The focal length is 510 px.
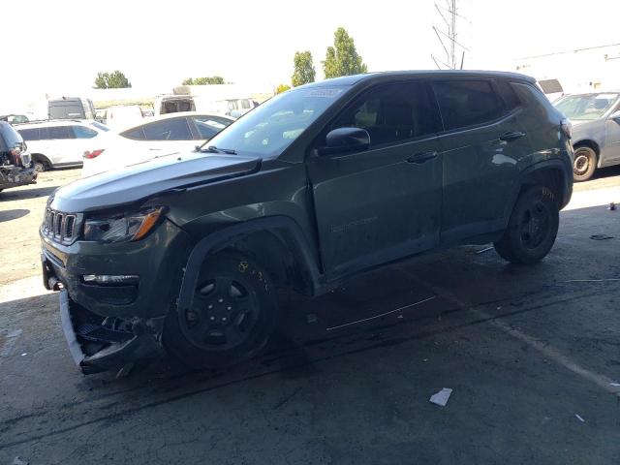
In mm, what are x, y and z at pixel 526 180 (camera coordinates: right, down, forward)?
(2047, -490, 4789)

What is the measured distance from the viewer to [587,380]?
3156 mm

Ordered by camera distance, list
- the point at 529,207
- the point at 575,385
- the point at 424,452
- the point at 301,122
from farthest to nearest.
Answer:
1. the point at 529,207
2. the point at 301,122
3. the point at 575,385
4. the point at 424,452

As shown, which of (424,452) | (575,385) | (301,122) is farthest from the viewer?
(301,122)

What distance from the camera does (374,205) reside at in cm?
374

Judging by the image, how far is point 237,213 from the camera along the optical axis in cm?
319

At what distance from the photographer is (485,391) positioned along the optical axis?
3094 mm

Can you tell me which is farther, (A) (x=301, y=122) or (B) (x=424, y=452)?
(A) (x=301, y=122)

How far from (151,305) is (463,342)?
2217 mm

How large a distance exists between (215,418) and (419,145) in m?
2.51

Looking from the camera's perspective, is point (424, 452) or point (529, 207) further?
point (529, 207)

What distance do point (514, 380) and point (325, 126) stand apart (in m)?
2.13

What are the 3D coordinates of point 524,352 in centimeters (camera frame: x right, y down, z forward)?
(150, 84, 354)

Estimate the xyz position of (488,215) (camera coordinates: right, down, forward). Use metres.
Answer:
(1.60, -0.15, 4.53)

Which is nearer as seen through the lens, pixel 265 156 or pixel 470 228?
pixel 265 156

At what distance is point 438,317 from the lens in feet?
13.6

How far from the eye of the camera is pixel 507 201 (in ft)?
15.2

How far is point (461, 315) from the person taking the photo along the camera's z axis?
4168mm

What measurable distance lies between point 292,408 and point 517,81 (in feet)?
12.3

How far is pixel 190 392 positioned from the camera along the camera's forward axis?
329 centimetres

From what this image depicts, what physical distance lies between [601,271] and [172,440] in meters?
4.24

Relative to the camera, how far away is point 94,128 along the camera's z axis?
16.7 meters

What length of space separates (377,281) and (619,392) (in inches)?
93.2
